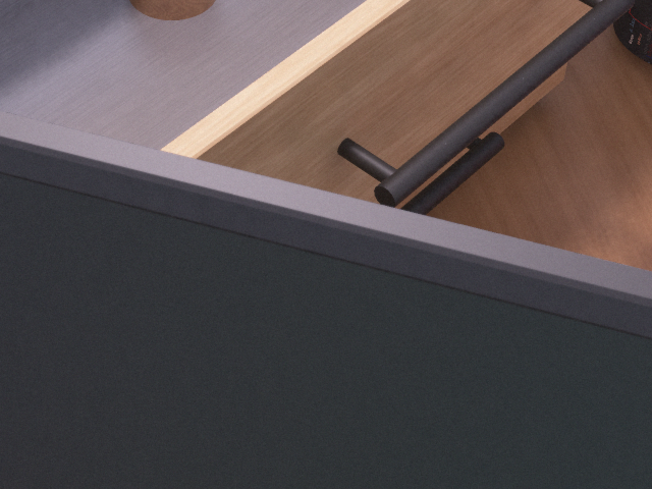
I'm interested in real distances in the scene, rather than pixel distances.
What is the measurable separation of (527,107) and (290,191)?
2.017ft

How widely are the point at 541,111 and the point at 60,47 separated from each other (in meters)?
0.321

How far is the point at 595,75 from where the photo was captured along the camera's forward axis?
0.903 m

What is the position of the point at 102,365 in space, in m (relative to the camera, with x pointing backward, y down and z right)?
(-0.312, 0.026, -0.049)

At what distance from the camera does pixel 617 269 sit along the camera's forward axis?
251 millimetres

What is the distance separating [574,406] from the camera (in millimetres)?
274

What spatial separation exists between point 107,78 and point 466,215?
0.791 feet

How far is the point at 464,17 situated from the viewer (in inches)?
23.69

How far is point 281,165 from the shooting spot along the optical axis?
0.549 metres

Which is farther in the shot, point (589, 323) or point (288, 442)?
point (288, 442)

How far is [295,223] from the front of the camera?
25.9 cm

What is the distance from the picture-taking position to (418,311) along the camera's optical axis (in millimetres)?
266

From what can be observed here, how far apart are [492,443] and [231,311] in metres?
0.059

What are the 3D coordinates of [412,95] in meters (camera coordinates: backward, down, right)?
(-0.604, -0.063, 0.036)

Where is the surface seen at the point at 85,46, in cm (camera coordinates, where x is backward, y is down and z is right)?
(-69.4, -9.6, -11.7)

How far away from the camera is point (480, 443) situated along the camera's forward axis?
0.292 meters

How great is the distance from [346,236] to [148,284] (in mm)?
49

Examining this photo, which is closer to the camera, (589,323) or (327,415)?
(589,323)

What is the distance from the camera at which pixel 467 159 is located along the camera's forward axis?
0.748 m

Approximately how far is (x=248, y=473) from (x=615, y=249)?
51.8 cm
